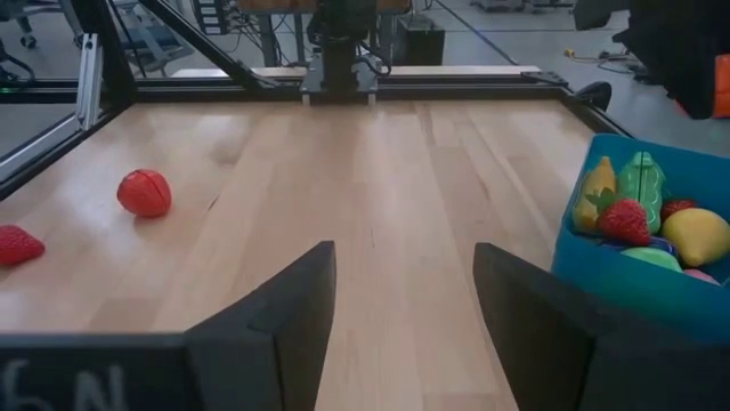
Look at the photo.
how much distance between gripper fingers and the red toy strawberry at pixel x=622, y=224 Answer: Around 0.256 meters
